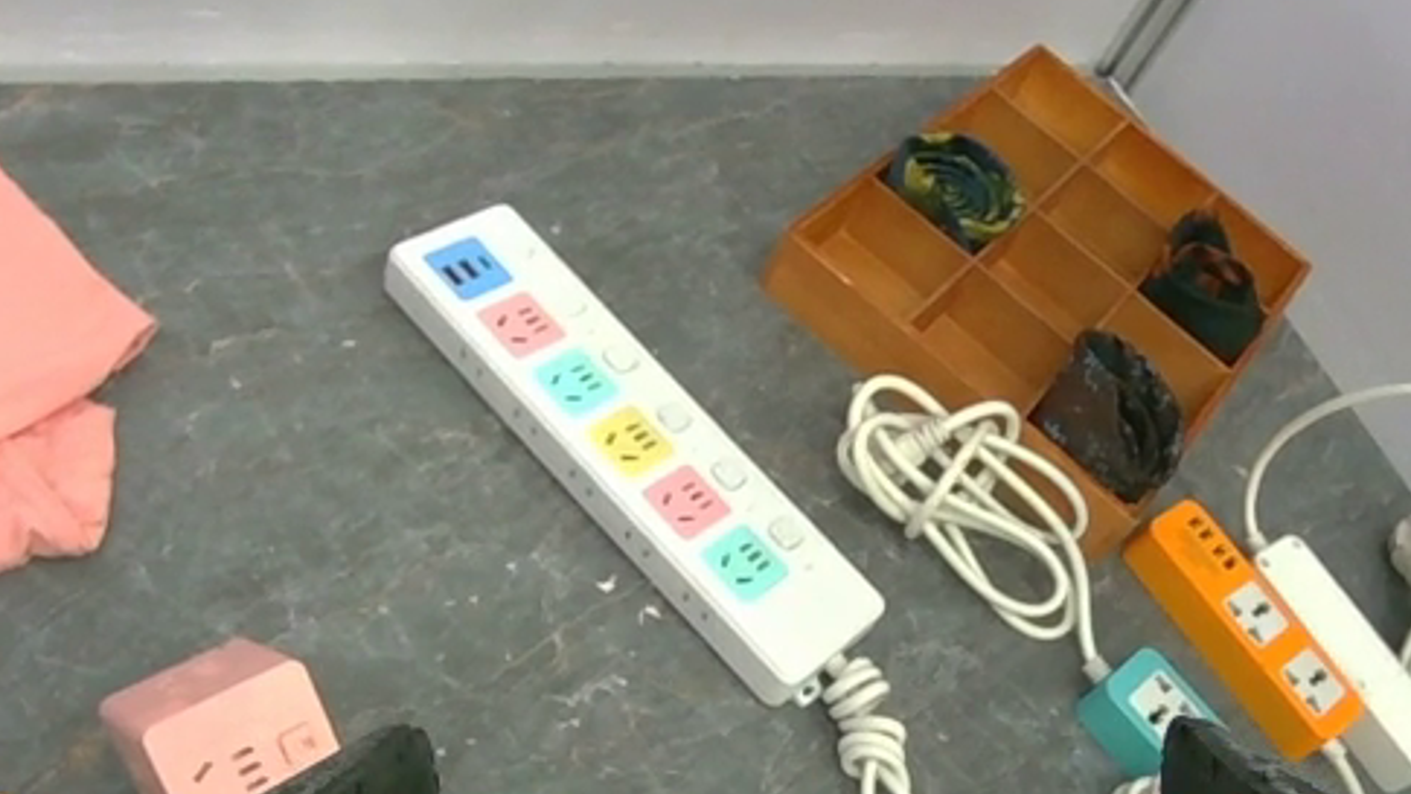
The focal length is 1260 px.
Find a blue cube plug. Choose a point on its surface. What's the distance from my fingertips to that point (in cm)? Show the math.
Where the fingertips would meet: pixel (791, 743), depth ≈ 14.9 cm
Blue cube plug: pixel (1118, 728), depth ≈ 65.7 cm
Forward = object depth - fingertip depth = 65.7 - 14.9 = 50.8 cm
Right of the fingertips ≈ 16.4 cm
Down from the fingertips ≈ 5.6 cm
Total distance = sqrt(forward^2 + right^2 + down^2) = sqrt(50.8^2 + 16.4^2 + 5.6^2) = 53.7 cm
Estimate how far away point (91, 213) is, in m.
0.606
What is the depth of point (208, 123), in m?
0.660
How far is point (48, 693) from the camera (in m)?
0.489
